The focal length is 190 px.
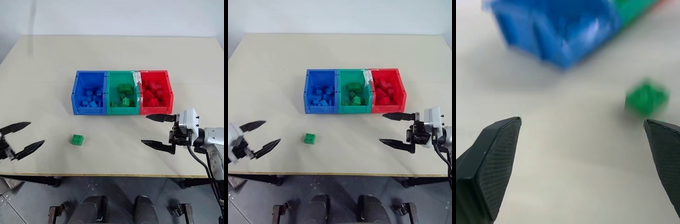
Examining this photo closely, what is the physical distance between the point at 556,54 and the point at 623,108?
0.122 m

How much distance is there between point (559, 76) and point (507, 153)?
0.192 metres

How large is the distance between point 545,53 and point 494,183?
0.235 metres

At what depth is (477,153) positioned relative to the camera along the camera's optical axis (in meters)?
0.063

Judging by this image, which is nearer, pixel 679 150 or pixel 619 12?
pixel 679 150

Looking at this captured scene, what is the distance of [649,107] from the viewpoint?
0.179m

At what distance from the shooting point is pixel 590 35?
0.852 feet

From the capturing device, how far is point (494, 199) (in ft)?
0.221

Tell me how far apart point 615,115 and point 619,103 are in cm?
1.7

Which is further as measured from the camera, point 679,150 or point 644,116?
point 644,116

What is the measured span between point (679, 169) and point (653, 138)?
0.024m

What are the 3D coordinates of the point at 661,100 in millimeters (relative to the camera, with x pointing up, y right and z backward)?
(11, 94, -182)

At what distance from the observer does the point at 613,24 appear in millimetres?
284

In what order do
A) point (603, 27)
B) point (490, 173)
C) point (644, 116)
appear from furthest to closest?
point (603, 27) → point (644, 116) → point (490, 173)

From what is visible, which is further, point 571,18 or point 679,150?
point 571,18

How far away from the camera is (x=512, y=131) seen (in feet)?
0.292

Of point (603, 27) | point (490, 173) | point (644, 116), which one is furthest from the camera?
point (603, 27)

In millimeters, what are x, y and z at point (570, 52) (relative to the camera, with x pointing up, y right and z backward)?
(80, 3, -246)

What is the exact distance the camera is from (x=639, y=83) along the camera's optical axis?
214 millimetres

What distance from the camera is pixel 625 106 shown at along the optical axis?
195 mm

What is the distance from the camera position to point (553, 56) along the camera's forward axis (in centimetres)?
26.3

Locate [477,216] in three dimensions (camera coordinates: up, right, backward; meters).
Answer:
(-0.036, -0.031, -0.062)

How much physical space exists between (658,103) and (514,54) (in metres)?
0.252
